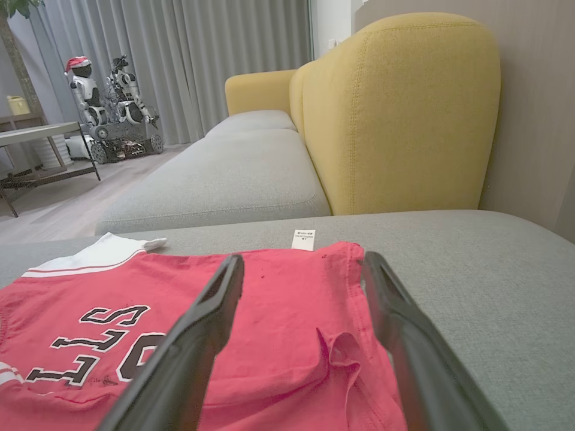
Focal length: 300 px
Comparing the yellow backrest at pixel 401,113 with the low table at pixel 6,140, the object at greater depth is the low table.
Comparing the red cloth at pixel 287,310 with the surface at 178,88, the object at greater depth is the surface at 178,88.
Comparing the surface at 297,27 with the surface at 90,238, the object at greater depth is the surface at 297,27.
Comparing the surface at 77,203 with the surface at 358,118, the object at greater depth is the surface at 77,203.
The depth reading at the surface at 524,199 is 531mm.
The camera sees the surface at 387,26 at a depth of 534mm.
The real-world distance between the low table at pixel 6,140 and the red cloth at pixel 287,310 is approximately 2341mm.
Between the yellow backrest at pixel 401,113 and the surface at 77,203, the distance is 2102mm.
